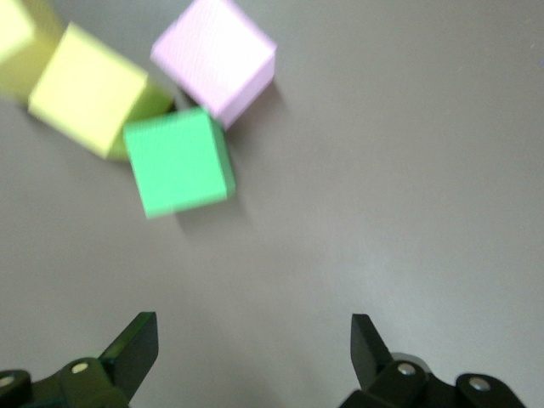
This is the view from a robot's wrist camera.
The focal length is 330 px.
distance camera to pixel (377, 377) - 10 centimeters
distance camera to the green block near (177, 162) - 23 centimeters
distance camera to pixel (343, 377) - 31 centimeters
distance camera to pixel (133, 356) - 13 centimeters
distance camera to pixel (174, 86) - 28 centimeters
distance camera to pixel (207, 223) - 29 centimeters
